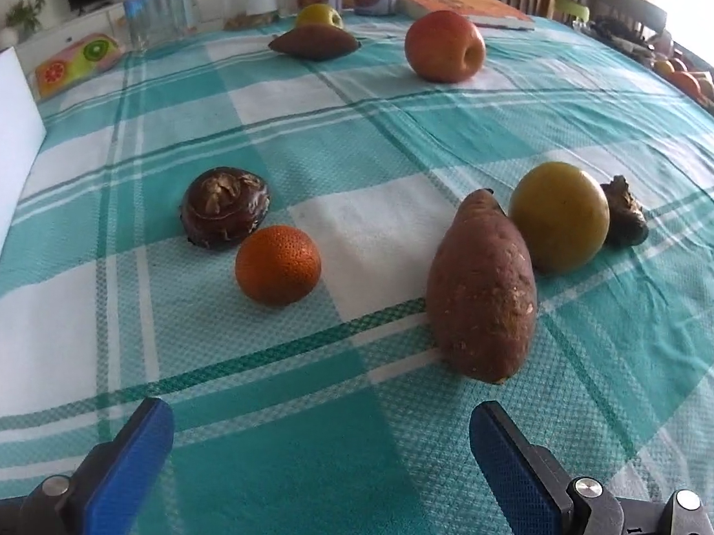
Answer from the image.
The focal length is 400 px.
Who's farther from the camera here, the small orange @ (278, 260) or the red apple?
a) the small orange
b) the red apple
=> b
Give your best guess for how wide the small orange @ (278, 260) is.
a) 3.1 cm
b) 6.4 cm
=> a
distance the yellow fruit @ (558, 208) and the small orange @ (278, 260)
a) 16.2 cm
b) 11.3 cm
c) 23.3 cm
d) 7.9 cm
=> b
